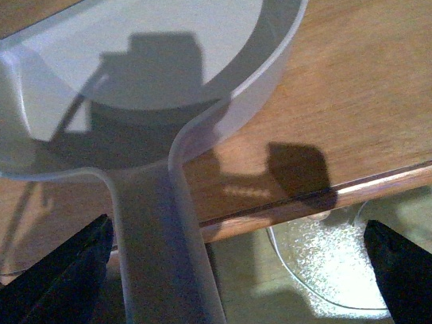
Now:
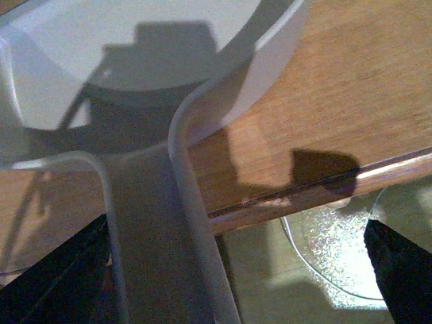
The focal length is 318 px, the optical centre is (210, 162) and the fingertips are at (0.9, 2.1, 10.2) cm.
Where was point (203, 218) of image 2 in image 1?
[196, 229]
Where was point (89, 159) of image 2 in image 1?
[100, 175]
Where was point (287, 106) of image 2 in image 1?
[270, 129]
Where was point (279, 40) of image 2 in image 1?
[263, 79]
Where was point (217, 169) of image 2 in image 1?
[208, 184]
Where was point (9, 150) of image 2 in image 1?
[18, 160]
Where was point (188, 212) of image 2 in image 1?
[184, 224]
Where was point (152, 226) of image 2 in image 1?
[153, 237]
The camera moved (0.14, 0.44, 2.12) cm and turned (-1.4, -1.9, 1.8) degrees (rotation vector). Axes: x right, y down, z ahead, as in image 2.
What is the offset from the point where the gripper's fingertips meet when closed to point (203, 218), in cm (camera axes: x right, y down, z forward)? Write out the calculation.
Same point in image 1: (196, 229)
Lens distortion: small
Corrected for the turn = (196, 229) rotated by (1.4, 1.9, -1.8) degrees = (209, 221)
Parallax in x = 209 - 203 = 6 px, too small to triangulate
Depth by eye ≈ 9.1 cm
Right of the camera = (x - centre x) × depth / focal length = (203 - 210) × 9.1 / 318 = -0.2 cm
Down from the camera = (y - centre y) × depth / focal length = (218 - 162) × 9.1 / 318 = 1.6 cm
From the fingertips = (right, down, depth) - fingertips = (-0.2, 1.6, 9.1) - (0.9, 2.1, 10.2) = (-1.1, -0.5, -1.1) cm
Between the fingers? yes
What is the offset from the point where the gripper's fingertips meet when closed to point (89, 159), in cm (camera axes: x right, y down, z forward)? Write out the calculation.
Same point in image 1: (100, 175)
Lens distortion: small
Corrected for the turn = (100, 175) rotated by (1.4, 1.9, -1.8) degrees = (112, 170)
Parallax in x = 112 - 89 = 23 px
Pixels from centre = 112 - 210 = -98 px
Depth = (focal length × move right - pixels from centre × move ahead) / parallax = (318 × 0.14 - (-98) × 2.12) / 23 = (44.52 - (-207.76)) / 23 = 252.28 / 23 = 11.0 cm
Right of the camera = (x - centre x) × depth / focal length = (89 - 210) × 11.0 / 318 = -4.2 cm
Down from the camera = (y - centre y) × depth / focal length = (159 - 162) × 11.0 / 318 = -0.1 cm
From the fingertips = (right, down, depth) - fingertips = (-4.2, -0.1, 11.0) - (0.9, 2.1, 10.2) = (-5.1, -2.2, 0.8) cm
Between the fingers? no
